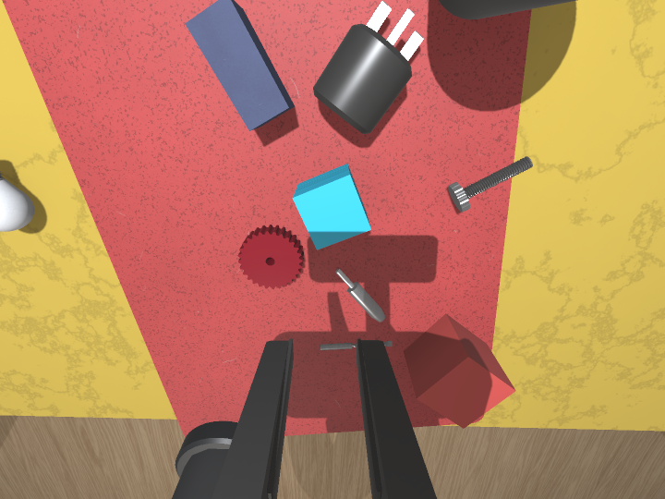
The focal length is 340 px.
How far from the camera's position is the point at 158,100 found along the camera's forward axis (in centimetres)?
20.0

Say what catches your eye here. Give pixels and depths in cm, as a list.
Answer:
- gear [273,248]: 22.4 cm
- plug [362,298]: 24.4 cm
- block [332,207]: 19.0 cm
- charger [368,71]: 15.9 cm
- bolt [493,179]: 20.5 cm

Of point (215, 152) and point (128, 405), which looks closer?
point (215, 152)

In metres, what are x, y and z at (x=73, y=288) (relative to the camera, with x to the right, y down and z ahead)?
(-0.198, 0.030, 0.256)

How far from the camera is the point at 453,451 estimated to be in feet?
4.542

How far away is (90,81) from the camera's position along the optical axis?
0.642 ft

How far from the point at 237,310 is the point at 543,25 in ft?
0.878

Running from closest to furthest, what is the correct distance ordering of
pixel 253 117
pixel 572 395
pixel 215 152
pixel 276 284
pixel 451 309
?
pixel 253 117 < pixel 215 152 < pixel 276 284 < pixel 451 309 < pixel 572 395

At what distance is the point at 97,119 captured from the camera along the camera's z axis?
20.4cm

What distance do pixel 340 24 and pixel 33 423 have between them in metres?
1.837

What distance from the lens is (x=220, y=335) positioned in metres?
0.271

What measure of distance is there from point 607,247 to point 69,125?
1.206 ft

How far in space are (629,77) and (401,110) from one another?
0.133 metres

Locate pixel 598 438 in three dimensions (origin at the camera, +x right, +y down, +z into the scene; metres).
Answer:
(1.073, 0.761, 1.349)

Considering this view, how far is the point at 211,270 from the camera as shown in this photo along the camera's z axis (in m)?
0.247

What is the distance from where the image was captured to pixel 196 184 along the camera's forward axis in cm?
22.0

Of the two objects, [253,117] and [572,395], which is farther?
[572,395]

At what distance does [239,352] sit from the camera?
278 mm
